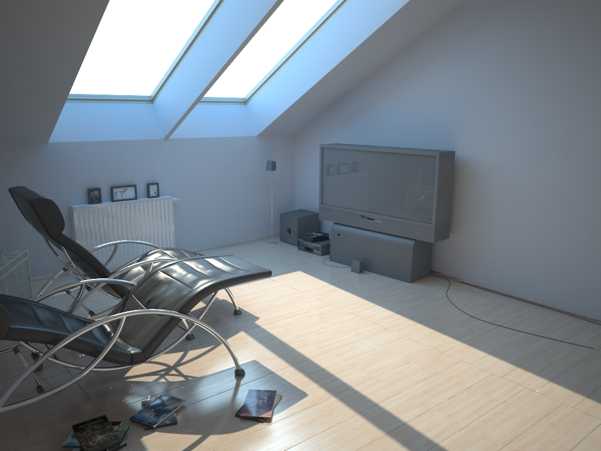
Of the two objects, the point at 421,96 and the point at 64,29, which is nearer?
the point at 64,29

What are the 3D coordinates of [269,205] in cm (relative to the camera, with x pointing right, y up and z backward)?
(-46, 29, -763)

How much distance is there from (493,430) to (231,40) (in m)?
3.97

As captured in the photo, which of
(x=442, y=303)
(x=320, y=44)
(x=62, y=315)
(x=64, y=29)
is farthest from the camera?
(x=320, y=44)

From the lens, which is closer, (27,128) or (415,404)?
(415,404)

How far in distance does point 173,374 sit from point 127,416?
55 cm

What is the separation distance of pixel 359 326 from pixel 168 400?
6.11ft

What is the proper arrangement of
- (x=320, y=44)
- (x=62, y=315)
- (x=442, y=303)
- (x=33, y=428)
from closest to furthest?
(x=33, y=428) → (x=62, y=315) → (x=442, y=303) → (x=320, y=44)

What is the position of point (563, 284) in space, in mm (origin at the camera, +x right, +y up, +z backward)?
(2471, -555, -4896)

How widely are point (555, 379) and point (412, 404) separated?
1.14 meters

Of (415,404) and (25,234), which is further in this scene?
(25,234)

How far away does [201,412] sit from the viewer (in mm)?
3267

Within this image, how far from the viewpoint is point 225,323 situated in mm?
4638

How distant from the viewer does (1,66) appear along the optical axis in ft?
13.5

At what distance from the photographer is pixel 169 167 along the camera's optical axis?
6.54 metres

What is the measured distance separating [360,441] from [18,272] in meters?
3.64

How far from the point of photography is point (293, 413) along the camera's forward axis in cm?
327

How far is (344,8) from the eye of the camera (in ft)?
18.6

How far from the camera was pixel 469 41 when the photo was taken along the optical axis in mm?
5312

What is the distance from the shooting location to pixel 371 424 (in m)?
3.15

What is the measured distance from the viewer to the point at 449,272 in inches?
232

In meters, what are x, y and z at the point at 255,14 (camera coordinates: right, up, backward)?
(-0.40, 1.88, -4.63)

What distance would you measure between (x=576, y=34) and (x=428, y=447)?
3.70 metres
